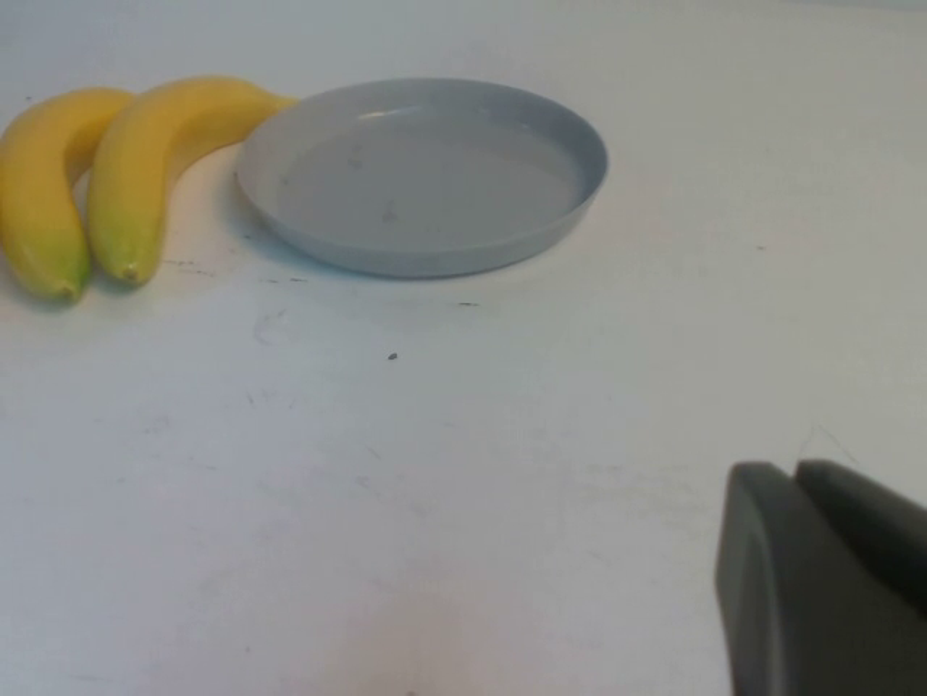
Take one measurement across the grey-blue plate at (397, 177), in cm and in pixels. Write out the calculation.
Actual size ≈ 18.5 cm
Edges: (238, 177), (604, 177)
Size in pixels = 604 - 238 = 366 px
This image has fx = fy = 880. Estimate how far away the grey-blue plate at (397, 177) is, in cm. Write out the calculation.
Depth = focal length · actual size / size in pixels = 880 · 18.5 / 366 = 44.5 cm
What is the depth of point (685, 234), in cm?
43.6
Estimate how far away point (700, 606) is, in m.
0.273
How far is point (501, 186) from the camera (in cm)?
45.8
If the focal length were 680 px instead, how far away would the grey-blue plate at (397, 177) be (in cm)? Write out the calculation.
Depth = focal length · actual size / size in pixels = 680 · 18.5 / 366 = 34.4 cm
